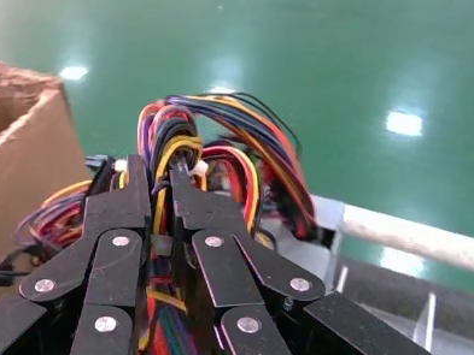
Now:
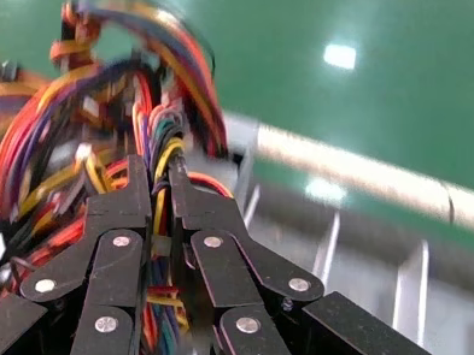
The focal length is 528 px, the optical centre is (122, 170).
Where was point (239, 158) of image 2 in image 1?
[328, 240]
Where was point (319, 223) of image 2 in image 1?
[412, 303]
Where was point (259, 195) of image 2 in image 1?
[347, 274]
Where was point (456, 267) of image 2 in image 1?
out of view
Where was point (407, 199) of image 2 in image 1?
out of view
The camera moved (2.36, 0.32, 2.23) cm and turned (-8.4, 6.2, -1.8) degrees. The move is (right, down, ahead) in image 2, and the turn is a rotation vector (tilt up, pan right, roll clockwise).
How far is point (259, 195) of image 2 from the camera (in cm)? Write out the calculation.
Match in image 1: (347, 274)
Lens distortion: small
Corrected for the turn = (347, 274) rotated by (8.4, -6.2, 1.8) degrees = (277, 199)
Shift in x = 277 - 259 = 18 px
Pixels from centre = 277 - 122 = 155 px
Depth = (focal length * move right - pixels from centre * move ahead) / shift = (528 * 2.36 - 155 * 2.23) / 18 = (1246.08 - 345.65) / 18 = 900.43 / 18 = 50.0 cm
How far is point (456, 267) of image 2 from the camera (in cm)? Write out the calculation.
Match in image 1: out of view, so can't triangulate
Estimated depth ≈ 46.8 cm
